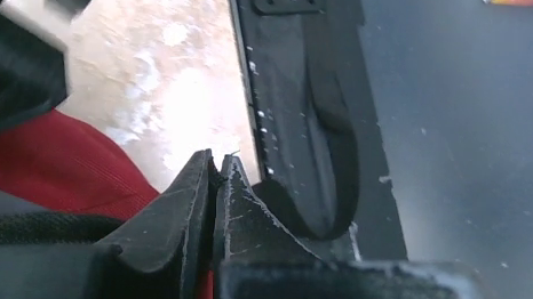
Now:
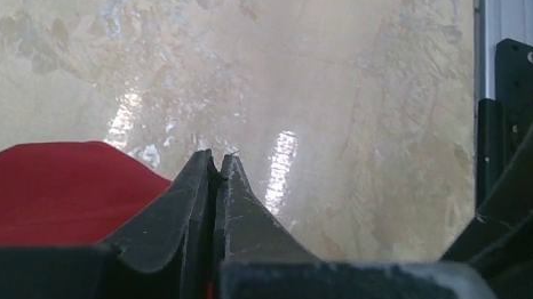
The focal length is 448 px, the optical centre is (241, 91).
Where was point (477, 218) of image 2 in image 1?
moved
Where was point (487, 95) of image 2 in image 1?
out of view
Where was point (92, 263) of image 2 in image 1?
on the gripper
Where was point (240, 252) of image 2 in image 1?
on the gripper
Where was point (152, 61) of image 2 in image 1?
out of view
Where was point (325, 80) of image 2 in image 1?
out of view
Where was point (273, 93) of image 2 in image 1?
out of view
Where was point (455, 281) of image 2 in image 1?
on the gripper
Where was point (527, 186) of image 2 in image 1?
moved
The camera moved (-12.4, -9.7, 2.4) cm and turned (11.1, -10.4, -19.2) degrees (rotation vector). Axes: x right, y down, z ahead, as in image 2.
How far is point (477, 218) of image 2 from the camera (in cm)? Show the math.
In image 1: it moved, so can't triangulate
Estimated depth ≈ 17.7 cm
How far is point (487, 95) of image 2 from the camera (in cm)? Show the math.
In image 1: out of view, so can't triangulate
Estimated depth ≈ 42.2 cm
